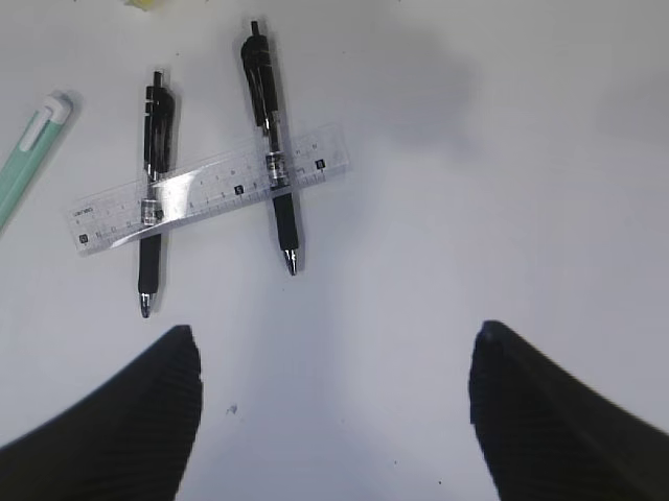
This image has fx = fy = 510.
With respect to the gripper tips, the lateral displacement of the ruler at (228, 182) is 0.057 m left.
The ruler at (228, 182) lies ahead of the gripper tips, along the gripper axis, by 0.187 m.
